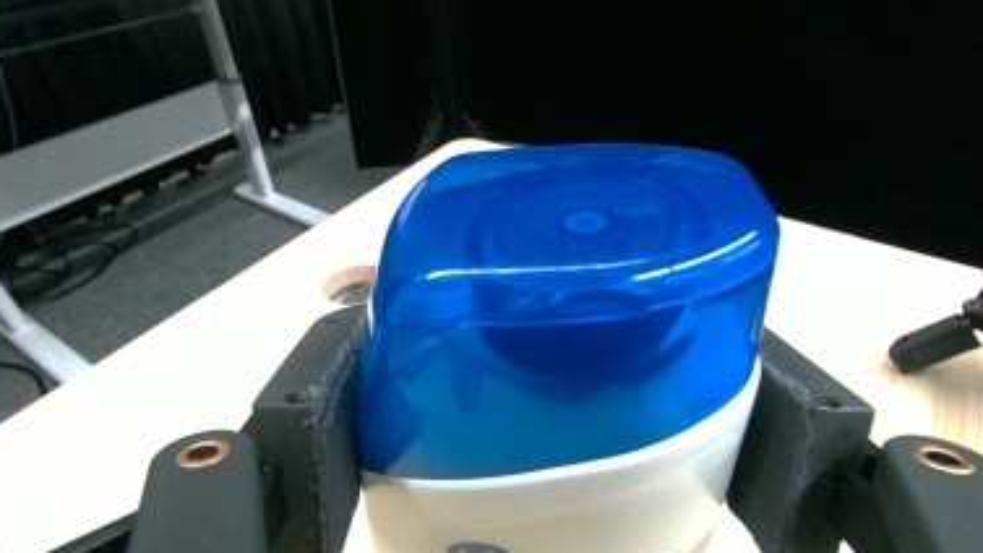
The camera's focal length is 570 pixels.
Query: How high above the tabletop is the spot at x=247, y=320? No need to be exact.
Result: Approx. 0 cm
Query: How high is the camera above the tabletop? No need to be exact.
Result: Approx. 25 cm
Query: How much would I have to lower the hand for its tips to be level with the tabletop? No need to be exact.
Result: Approx. 17 cm
